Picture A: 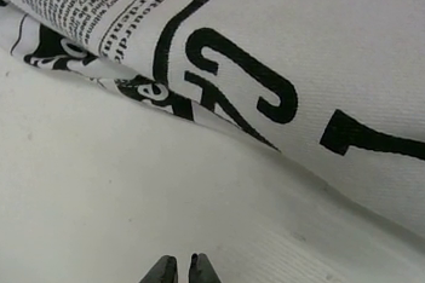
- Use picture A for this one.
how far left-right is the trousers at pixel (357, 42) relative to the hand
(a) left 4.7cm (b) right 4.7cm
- b
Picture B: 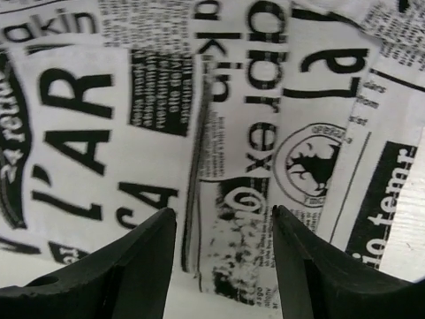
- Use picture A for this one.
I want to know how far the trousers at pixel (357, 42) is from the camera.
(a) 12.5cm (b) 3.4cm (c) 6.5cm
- a
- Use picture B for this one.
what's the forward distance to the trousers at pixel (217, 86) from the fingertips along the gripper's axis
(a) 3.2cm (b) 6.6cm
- b
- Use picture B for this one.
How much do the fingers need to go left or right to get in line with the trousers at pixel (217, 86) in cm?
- Left 0.4cm.
